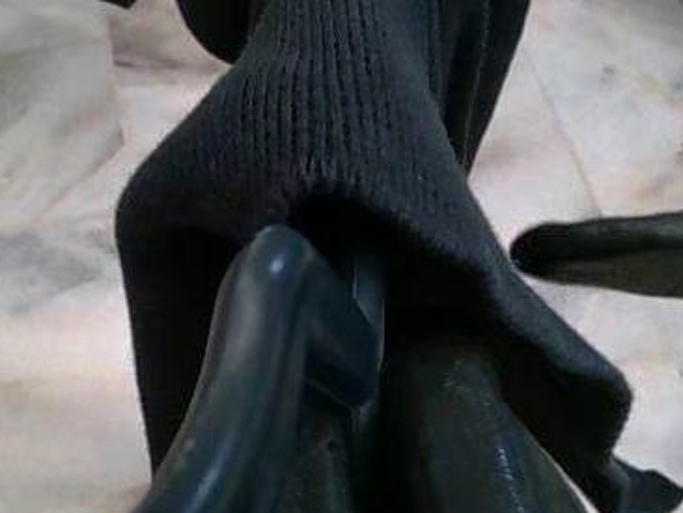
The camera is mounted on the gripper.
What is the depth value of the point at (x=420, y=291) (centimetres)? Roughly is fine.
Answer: Looks like 9 centimetres.
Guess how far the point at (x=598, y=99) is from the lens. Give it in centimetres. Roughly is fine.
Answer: Close to 122 centimetres.
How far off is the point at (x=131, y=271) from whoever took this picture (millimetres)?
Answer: Close to 101 millimetres.
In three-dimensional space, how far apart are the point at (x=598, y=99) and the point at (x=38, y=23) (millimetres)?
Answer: Somewhere around 876 millimetres.
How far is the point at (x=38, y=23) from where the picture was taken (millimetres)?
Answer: 1140 millimetres from the camera.
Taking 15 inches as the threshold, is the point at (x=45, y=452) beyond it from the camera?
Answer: Yep.
